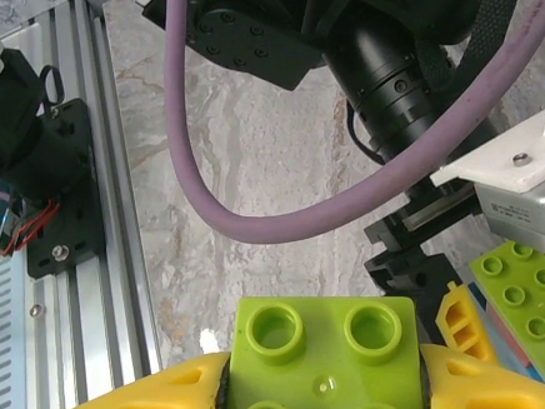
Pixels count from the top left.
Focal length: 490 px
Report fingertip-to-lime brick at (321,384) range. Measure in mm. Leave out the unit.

13

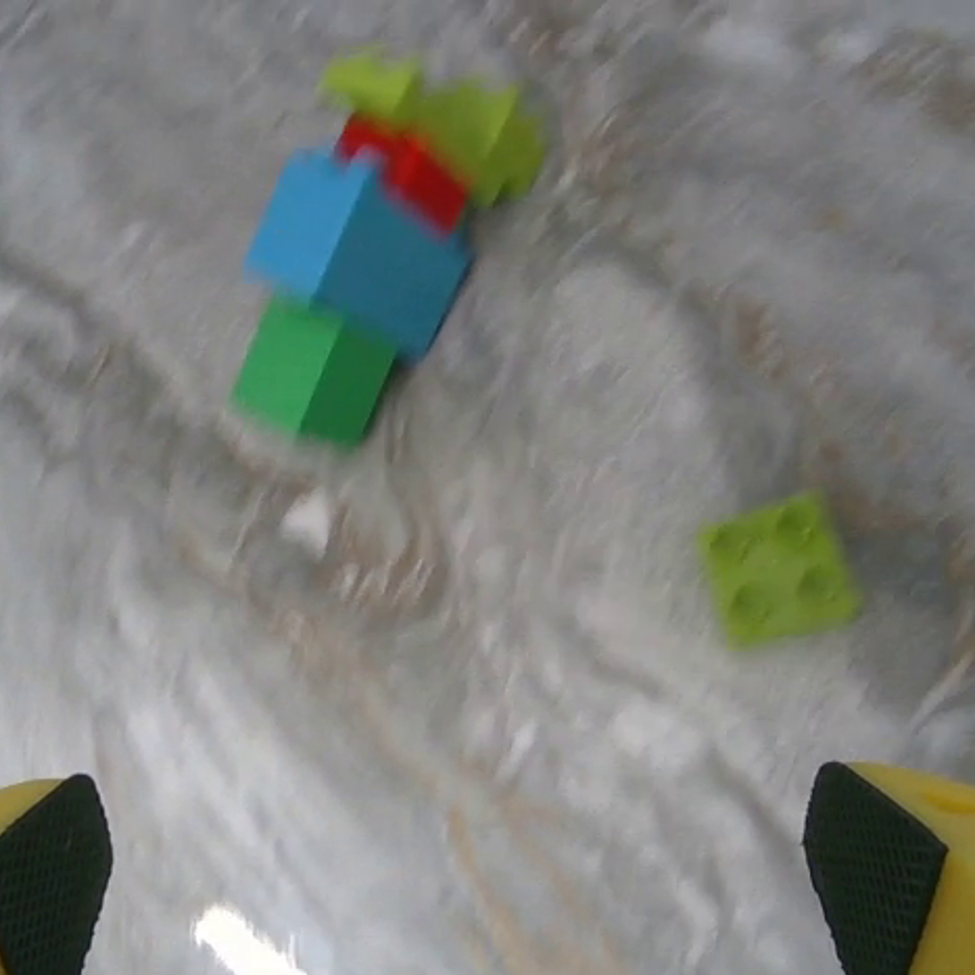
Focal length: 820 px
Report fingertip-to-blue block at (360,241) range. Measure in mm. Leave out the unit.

181

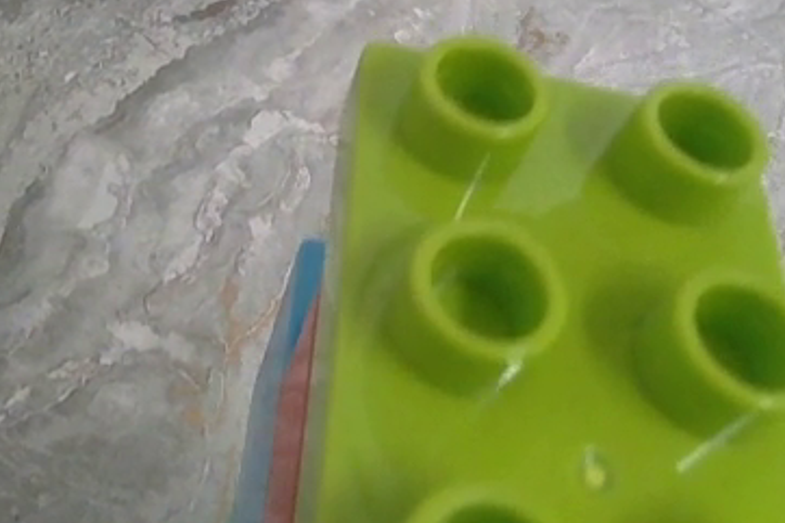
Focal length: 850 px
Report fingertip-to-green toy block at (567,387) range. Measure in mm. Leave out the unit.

39

